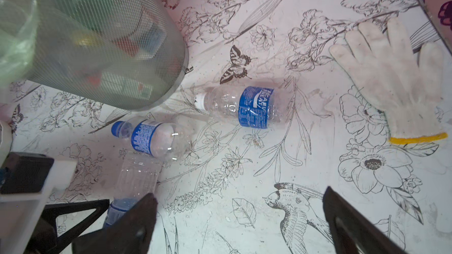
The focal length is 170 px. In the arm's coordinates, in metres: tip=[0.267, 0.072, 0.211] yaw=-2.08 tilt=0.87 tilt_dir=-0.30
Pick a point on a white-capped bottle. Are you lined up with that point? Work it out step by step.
White-capped bottle: at (253, 107)
Where the gripper would land if lowered straight down: (270, 187)
Gap right in the picture ≈ -0.014 m
Gap up in the picture ≈ 0.107 m
Picture right, in the arm's axes = (cos(yaw), sin(yaw)) = (cos(-2.08), sin(-2.08)) = (-0.487, -0.873)
Picture up, in the arm's axes = (-sin(yaw), cos(yaw)) = (0.873, -0.487)
Move = gap right × picture right + gap up × picture up = -0.014 × (-0.487, -0.873) + 0.107 × (0.873, -0.487) = (0.100, -0.040) m
Target = tip + move = (0.267, 0.072) + (0.100, -0.040) = (0.367, 0.032) m
Distance to move = √(0.100² + (-0.040)²) = 0.108 m
Lined up (within 0.02 m)? 0.108 ≥ 0.02, so no
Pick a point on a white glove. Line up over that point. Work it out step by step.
White glove: at (391, 74)
Where the gripper would land if lowered straight down: (270, 187)
Gap right in the picture ≈ 0.213 m
Gap up in the picture ≈ 0.166 m
Picture right, in the arm's axes = (cos(yaw), sin(yaw)) = (cos(-2.08), sin(-2.08)) = (-0.487, -0.873)
Picture up, in the arm's axes = (-sin(yaw), cos(yaw)) = (0.873, -0.487)
Move = gap right × picture right + gap up × picture up = 0.213 × (-0.487, -0.873) + 0.166 × (0.873, -0.487) = (0.041, -0.267) m
Target = tip + move = (0.267, 0.072) + (0.041, -0.267) = (0.308, -0.195) m
Distance to move = √(0.041² + (-0.267)²) = 0.270 m
Lined up before the move (within 0.02 m)? 0.270 ≥ 0.02, so no
